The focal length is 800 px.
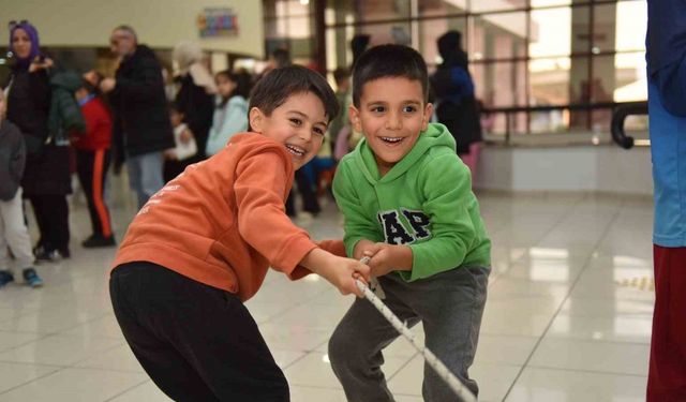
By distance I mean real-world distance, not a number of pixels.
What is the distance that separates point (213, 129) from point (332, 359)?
14.7ft

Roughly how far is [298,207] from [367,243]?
5647mm

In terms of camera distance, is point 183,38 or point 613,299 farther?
point 183,38

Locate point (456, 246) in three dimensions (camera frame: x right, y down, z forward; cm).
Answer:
(25, 10, 179)

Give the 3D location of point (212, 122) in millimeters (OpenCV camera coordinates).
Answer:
(-1040, -625, 6402)

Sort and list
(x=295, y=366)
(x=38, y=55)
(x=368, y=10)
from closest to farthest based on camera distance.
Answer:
(x=295, y=366)
(x=38, y=55)
(x=368, y=10)

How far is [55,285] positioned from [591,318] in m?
2.82

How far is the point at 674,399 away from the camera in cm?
175

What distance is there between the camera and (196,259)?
164 centimetres

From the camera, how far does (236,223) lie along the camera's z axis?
5.46 ft

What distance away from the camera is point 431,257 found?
5.80ft

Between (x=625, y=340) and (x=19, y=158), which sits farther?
(x=19, y=158)

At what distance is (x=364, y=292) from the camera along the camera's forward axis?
4.65 feet

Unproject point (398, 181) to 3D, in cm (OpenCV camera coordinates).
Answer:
(13, -5, 189)

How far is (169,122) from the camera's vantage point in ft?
18.2

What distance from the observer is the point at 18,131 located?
4297 millimetres

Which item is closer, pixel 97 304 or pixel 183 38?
pixel 97 304

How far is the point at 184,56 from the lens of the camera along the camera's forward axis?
6051mm

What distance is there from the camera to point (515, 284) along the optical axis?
413 cm

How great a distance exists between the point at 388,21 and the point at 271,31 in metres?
5.50

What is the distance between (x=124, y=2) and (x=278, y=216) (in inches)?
185

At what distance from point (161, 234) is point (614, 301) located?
265 cm

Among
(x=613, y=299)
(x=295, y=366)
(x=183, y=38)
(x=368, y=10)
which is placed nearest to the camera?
(x=295, y=366)
